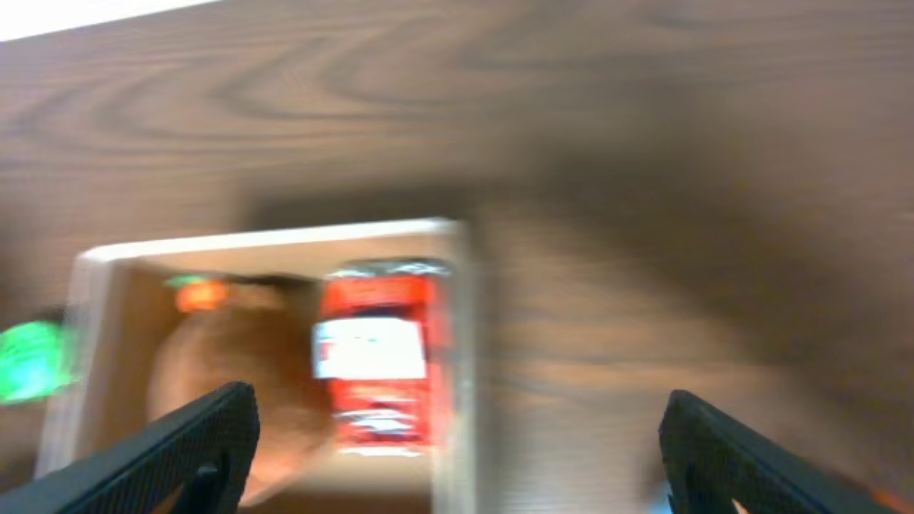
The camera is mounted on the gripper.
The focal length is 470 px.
find the forward offset of the container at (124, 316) from the fingertips along the approach axis
(in mm) Reply in plain English. The container is 136 mm ahead.
Please say whether the container lies to the right of the robot's hand. no
